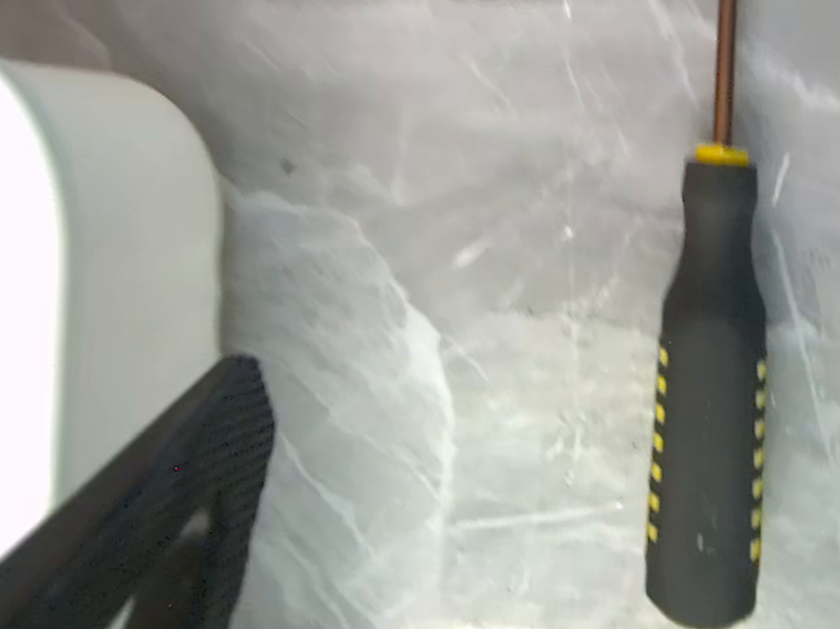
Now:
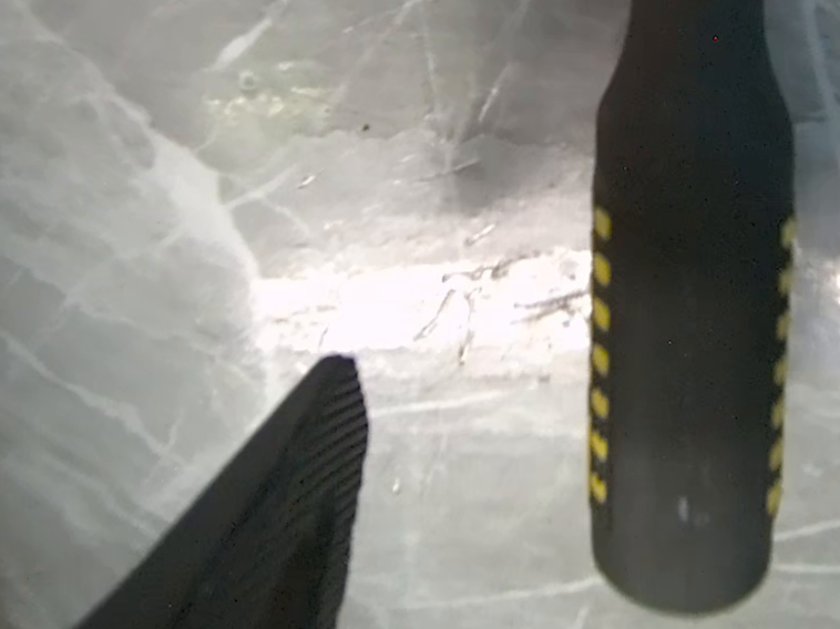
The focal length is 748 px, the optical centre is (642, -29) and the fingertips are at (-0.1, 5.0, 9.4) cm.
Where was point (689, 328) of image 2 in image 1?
[709, 420]
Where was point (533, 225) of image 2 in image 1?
[620, 385]
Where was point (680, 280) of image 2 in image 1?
[705, 388]
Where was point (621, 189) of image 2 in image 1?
[675, 338]
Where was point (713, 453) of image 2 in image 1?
[719, 505]
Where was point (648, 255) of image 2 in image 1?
[689, 372]
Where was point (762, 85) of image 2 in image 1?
[752, 292]
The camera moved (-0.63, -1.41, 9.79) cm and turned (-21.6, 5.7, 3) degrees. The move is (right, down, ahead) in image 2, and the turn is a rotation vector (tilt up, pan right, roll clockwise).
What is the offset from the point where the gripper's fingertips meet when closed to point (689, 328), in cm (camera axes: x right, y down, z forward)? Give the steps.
Same point in image 1: (709, 420)
Lens distortion: small, but non-square pixels can throw off triangulation
Estimated depth: about 8.7 cm
Right of the camera: about 0.6 cm
Down from the camera: about 3.9 cm
From the fingertips = (right, down, depth) - fingertips = (0.6, 3.9, 8.7) - (-0.1, 5.0, 9.4) = (0.7, -1.1, -0.7) cm
Would closing now pinch that exact spot? maybe
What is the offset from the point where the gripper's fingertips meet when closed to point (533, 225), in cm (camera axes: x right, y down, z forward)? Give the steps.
Same point in image 1: (620, 385)
Lens distortion: small, but non-square pixels can throw off triangulation
Estimated depth: about 11.4 cm
Right of the camera: about -1.7 cm
Down from the camera: about 3.6 cm
From the fingertips = (right, down, depth) - fingertips = (-1.7, 3.6, 11.4) - (-0.1, 5.0, 9.4) = (-1.6, -1.4, 2.0) cm
Would closing now pinch that exact spot? no
